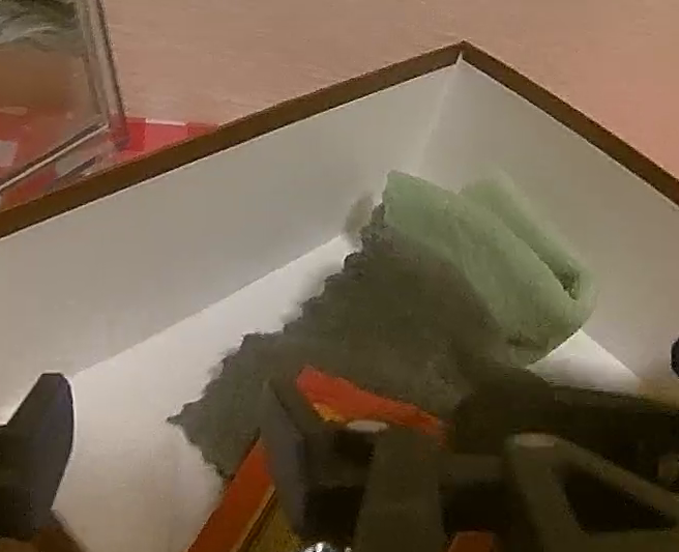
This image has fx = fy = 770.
the dark grey cloth near 356,357 to the open box near 190,161 straight line (centimeters):
11.6
real distance the spot at pixel 293,264 to the folded green towel near 491,254 (centimeters):
11.5
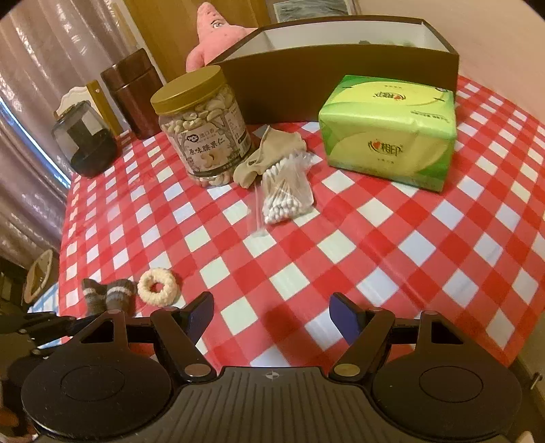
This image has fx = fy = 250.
the nut jar near 204,130 to the spot at pixel 317,352 straight line (centimeters):
24.8
real distance the beige sock near 269,153 to the pink plush toy near 215,34 (centimeters):
39.7
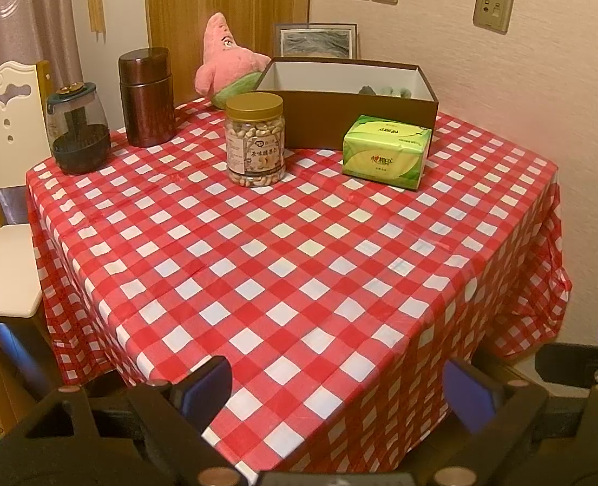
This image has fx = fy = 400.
the dark brown canister near 146,97 to the table near 295,269 straight line (centimeters):
49.6
real distance the spot at pixel 170,428 to the open brown box near 349,101 (centimeters):
69.1
